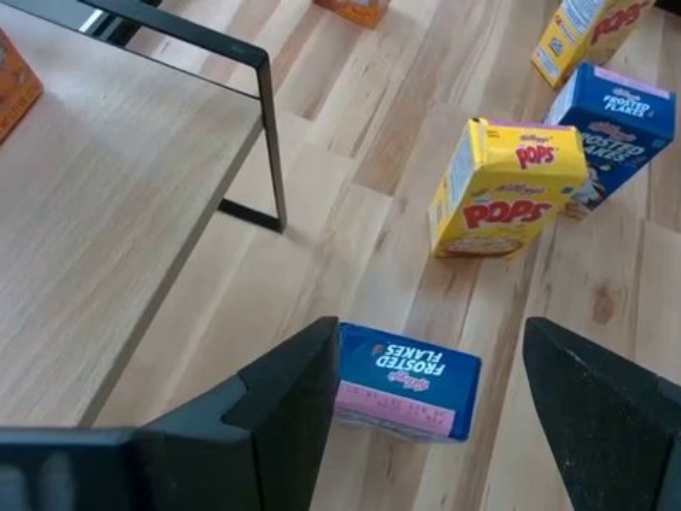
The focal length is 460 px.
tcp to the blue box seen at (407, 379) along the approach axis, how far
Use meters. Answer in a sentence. Depth-wise, along the approach, the blue box seen at (407, 379) lies in front of the fingers by 0.084m.
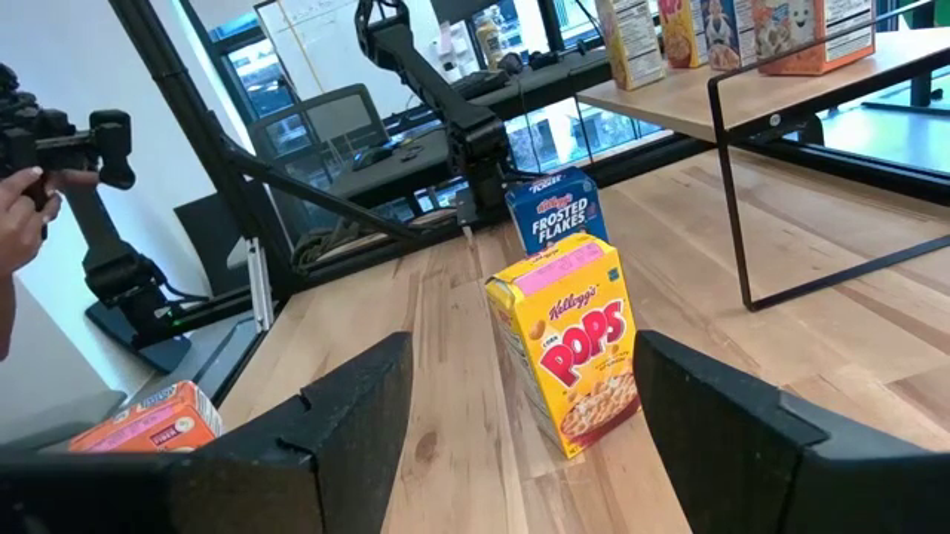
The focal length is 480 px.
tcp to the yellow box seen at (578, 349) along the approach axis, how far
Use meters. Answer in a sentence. Depth-wise, along the approach, the yellow box seen at (578, 349) lies in front of the fingers by 0.155m.
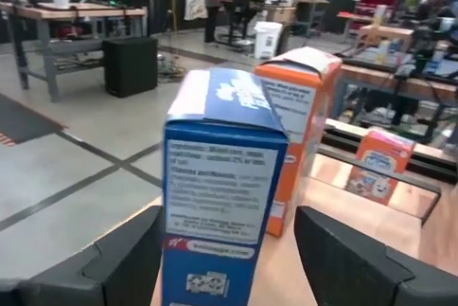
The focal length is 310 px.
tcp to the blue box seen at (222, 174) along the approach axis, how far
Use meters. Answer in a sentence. Depth-wise, along the approach, the blue box seen at (222, 174) lies in front of the fingers by 0.006m.
